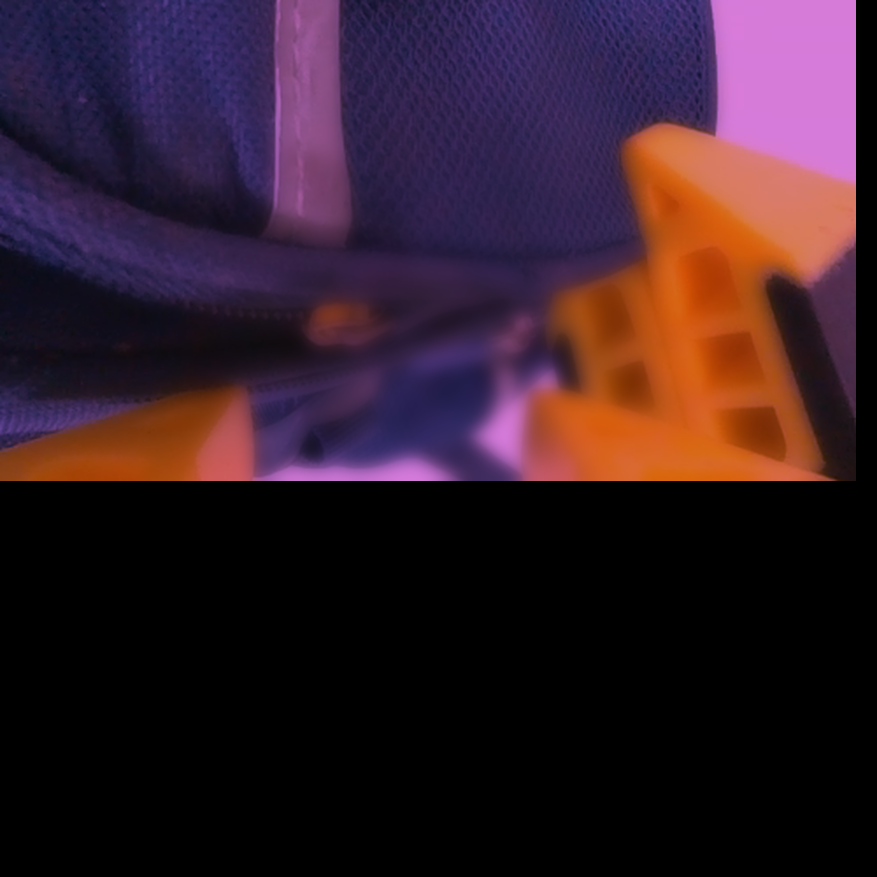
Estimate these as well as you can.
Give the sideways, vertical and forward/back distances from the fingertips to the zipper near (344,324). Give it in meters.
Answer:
0.005 metres to the left; 0.012 metres up; 0.003 metres forward
